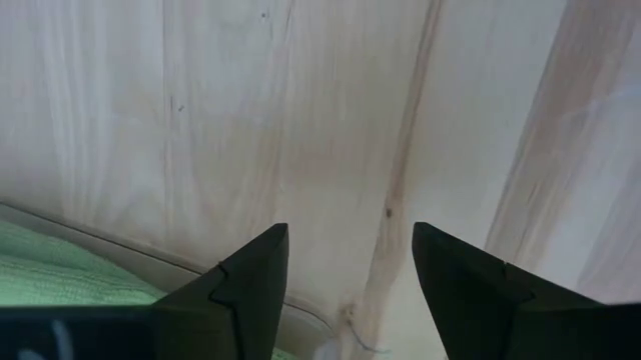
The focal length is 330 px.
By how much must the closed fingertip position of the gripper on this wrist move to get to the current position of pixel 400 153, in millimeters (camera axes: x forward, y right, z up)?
(17, 20, 31)

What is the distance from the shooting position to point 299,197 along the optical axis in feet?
0.44

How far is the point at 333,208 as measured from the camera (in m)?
0.14

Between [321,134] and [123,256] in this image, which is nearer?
[321,134]

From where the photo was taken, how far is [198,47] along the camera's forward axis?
0.382ft

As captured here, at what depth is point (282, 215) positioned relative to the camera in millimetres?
136

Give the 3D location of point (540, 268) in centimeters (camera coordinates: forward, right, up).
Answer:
(14.1, 9.5, -3.8)

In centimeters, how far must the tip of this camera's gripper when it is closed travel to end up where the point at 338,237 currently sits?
3.0

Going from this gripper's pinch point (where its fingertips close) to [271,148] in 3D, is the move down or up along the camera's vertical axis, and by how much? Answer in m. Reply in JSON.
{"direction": "up", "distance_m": 0.033}

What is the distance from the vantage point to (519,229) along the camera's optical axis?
13.5cm

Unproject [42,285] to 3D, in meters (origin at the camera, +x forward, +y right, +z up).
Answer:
(0.124, -0.108, -0.040)

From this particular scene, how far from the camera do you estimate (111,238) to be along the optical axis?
143 mm

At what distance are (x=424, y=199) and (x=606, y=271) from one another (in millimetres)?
89

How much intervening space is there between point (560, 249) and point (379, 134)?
9.4 centimetres

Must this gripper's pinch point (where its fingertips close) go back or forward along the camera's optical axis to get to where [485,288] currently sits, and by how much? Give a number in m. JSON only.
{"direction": "back", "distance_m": 0.043}

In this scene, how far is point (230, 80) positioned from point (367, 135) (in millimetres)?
55

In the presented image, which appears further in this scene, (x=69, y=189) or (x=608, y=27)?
(x=69, y=189)

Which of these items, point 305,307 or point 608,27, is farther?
point 305,307

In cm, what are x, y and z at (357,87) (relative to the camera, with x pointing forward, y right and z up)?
(11.9, 1.2, 3.5)

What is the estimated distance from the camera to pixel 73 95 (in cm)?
12.3

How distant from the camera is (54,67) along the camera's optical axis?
0.12 metres

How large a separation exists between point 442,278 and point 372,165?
0.181ft

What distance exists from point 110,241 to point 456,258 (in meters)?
0.14

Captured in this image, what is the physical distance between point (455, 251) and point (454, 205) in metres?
0.06

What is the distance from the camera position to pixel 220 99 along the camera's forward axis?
0.12 m
